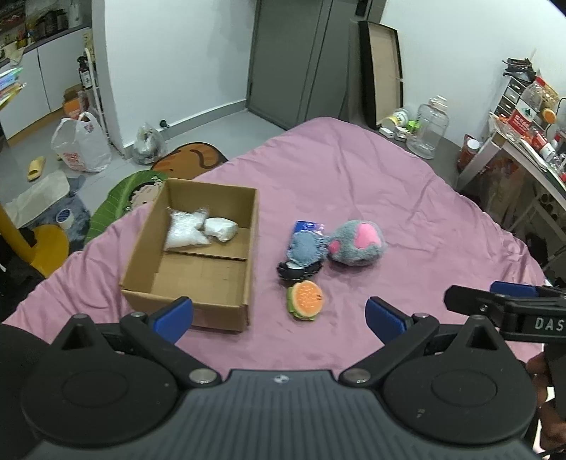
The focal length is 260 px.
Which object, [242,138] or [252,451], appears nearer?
[252,451]

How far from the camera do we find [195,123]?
4.609 feet

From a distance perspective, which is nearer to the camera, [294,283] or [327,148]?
[294,283]

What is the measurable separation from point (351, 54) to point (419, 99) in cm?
45.9

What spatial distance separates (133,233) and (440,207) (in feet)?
2.162

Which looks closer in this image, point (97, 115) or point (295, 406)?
point (295, 406)

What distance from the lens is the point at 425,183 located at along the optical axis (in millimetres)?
600

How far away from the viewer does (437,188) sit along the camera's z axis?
23.22 inches

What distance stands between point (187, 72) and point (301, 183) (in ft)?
3.619

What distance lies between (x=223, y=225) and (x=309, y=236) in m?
0.134

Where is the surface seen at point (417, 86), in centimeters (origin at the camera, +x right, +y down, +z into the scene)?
(59.6, -65.7, 89.7)

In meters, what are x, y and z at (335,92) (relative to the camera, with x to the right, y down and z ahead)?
(0.281, -0.740, 1.188)

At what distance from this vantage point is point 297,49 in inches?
45.63

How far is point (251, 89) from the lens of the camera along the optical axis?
60.54 inches

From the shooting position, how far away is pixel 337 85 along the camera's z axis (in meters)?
1.156

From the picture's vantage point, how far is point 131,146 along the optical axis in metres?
1.152

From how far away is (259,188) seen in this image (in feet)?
1.696

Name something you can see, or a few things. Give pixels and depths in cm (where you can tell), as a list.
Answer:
- large clear jar (428,127)
- pink bedspread (389,198): 54.6 cm
- cardboard box (198,283): 37.1 cm
- small burger plush (306,300): 35.4 cm
